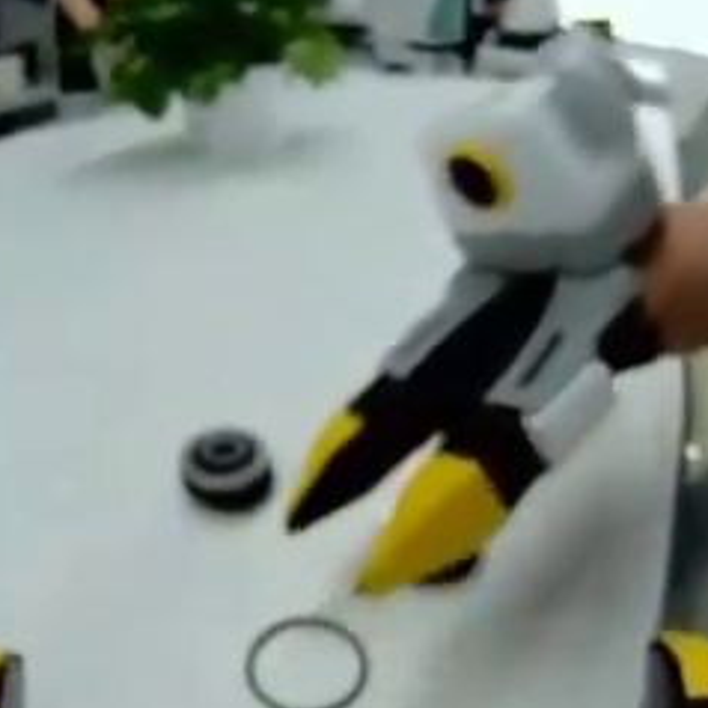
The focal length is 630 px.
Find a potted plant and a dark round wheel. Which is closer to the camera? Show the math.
Potted plant: pixel (197, 34), depth ≈ 70.4 cm
Dark round wheel: pixel (224, 462), depth ≈ 27.9 cm
Depths: 27.9 < 70.4
Answer: dark round wheel
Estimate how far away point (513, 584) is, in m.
0.244
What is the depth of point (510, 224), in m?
0.208
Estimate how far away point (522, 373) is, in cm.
19.1
